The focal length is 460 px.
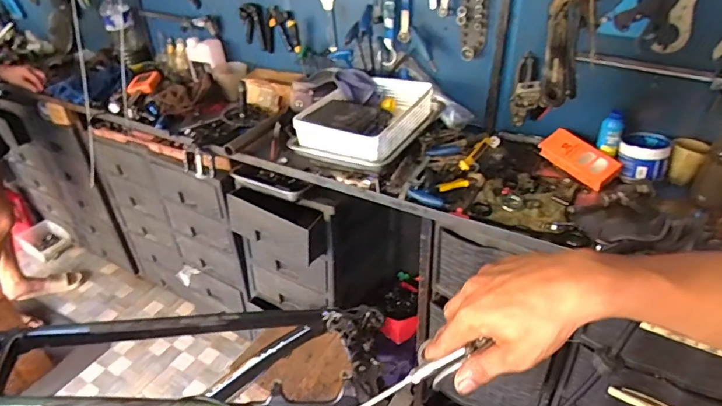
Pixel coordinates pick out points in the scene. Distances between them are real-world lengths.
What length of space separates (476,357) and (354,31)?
3.447ft

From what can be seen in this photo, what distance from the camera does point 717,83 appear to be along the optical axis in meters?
0.946

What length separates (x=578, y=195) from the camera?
106.5 centimetres

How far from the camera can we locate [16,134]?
75.61 inches

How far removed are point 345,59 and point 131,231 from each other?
3.908 feet

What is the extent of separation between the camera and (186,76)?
169.6 cm

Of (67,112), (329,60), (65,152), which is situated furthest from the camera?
(65,152)

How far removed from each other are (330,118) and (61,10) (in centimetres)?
157.0

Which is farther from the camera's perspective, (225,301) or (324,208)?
(225,301)

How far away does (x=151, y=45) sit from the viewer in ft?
5.845

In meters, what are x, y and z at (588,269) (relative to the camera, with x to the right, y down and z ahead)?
(0.174, 0.051, 0.354)

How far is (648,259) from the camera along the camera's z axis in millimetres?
373

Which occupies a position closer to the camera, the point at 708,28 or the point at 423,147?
the point at 708,28

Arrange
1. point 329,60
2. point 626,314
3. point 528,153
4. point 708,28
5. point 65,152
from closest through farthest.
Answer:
point 626,314, point 708,28, point 528,153, point 329,60, point 65,152

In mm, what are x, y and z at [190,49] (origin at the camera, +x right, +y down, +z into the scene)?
(-582, -526, 1582)

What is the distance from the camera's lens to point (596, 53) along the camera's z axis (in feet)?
3.452

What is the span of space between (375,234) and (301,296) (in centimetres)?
34.3

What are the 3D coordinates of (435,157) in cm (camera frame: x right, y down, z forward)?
(18.8, -11.5, 116.2)

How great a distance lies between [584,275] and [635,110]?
35.84 inches

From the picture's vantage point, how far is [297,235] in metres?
1.238

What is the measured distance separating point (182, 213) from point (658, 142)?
141.8 cm

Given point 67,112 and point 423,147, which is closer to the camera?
point 423,147

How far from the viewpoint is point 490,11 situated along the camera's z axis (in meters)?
1.154
